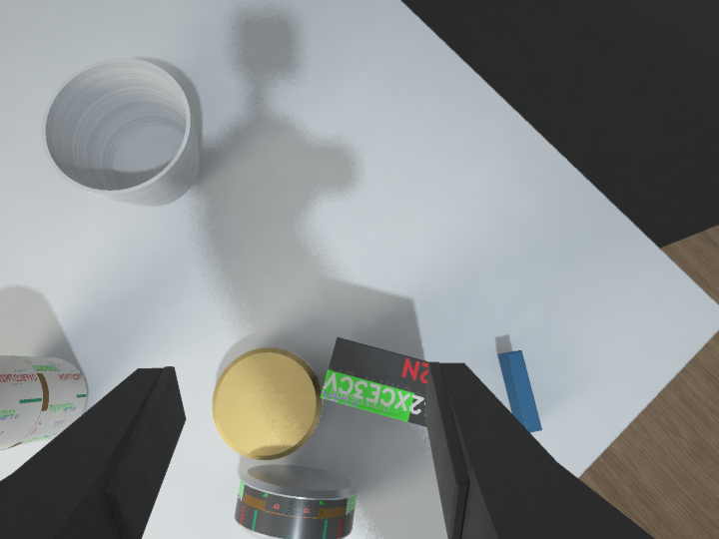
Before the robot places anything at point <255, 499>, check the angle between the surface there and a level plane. Around 37 degrees.
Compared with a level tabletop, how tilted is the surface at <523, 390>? Around 1 degree.
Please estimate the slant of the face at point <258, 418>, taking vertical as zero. Around 90 degrees.
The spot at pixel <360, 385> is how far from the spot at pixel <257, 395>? Around 11.4 cm.
